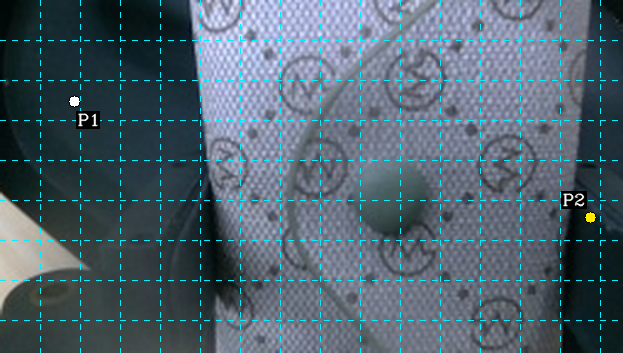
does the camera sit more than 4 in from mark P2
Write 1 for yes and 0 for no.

0

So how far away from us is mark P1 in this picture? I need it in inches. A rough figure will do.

Around 9 in.

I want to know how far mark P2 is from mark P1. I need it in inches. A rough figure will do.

Around 9 in.

